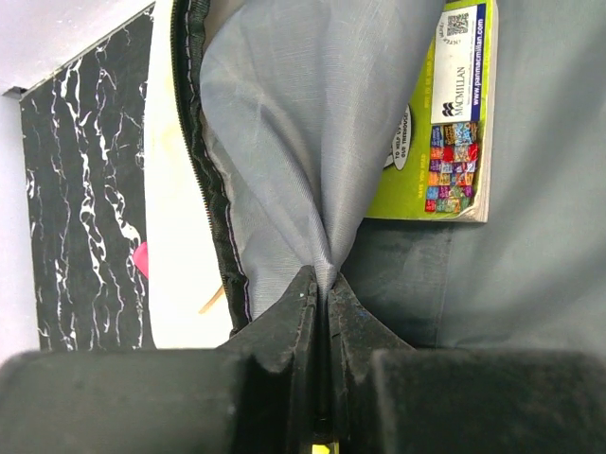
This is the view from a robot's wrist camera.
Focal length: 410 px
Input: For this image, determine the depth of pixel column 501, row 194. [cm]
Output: About 23.9 centimetres from the camera.
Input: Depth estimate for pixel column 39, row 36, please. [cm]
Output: About 50.4 centimetres from the camera.
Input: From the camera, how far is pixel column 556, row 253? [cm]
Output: Approximately 22.1 centimetres.
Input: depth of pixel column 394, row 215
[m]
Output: Pixel column 394, row 215 sits about 0.245 metres away.
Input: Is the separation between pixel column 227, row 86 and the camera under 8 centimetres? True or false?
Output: False.
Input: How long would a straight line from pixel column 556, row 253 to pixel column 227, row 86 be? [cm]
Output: It's about 19.8 centimetres.
